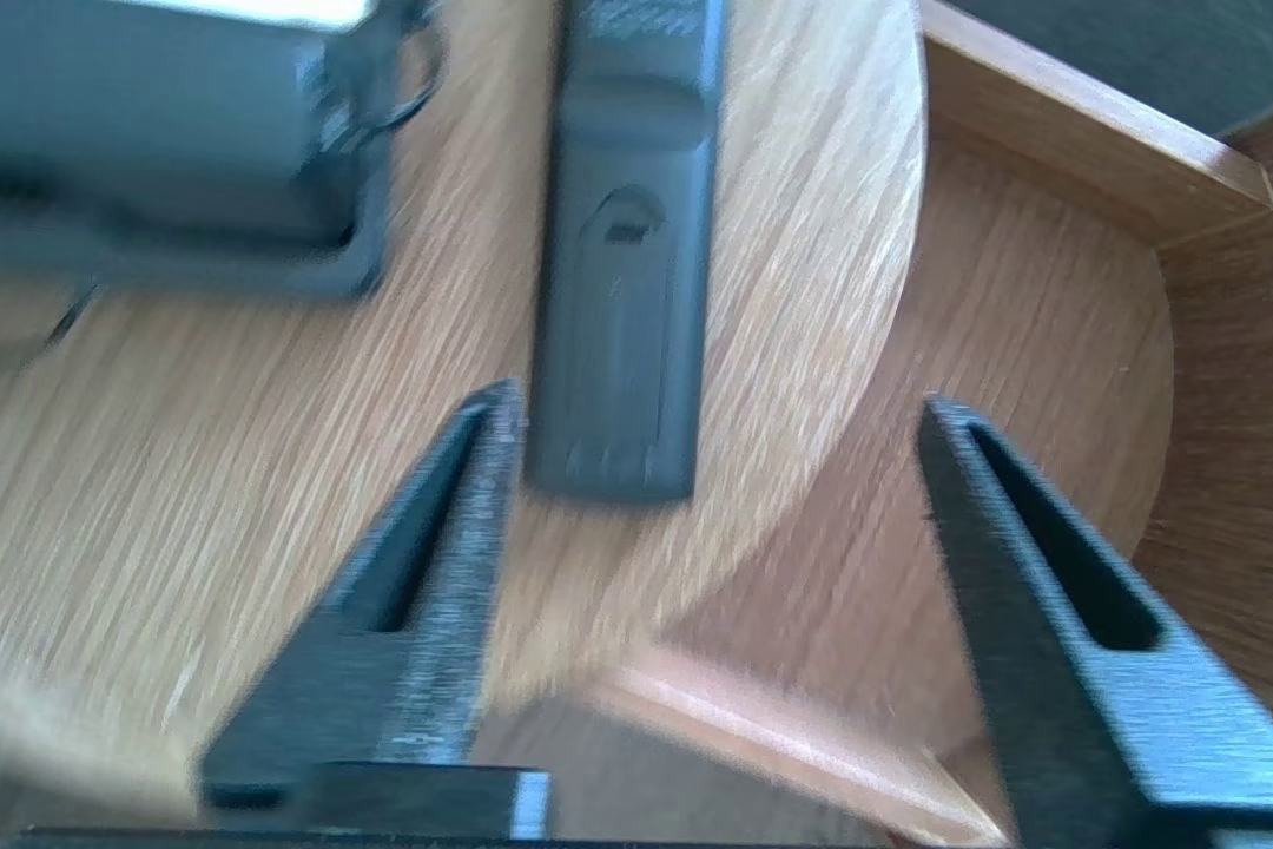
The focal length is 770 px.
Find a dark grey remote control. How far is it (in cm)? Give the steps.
Location: (614, 426)
Endpoints: (546, 242), (708, 253)
Apparent size = √((708 − 546)² + (253 − 242)²) = 162 px
Real size ≈ 4.4 cm
Distance = focal length × real size ÷ apparent size = 770 × 4.4 ÷ 162 = 20.9 cm
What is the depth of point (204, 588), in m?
0.225
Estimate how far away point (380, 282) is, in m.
0.229
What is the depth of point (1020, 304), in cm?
33.6
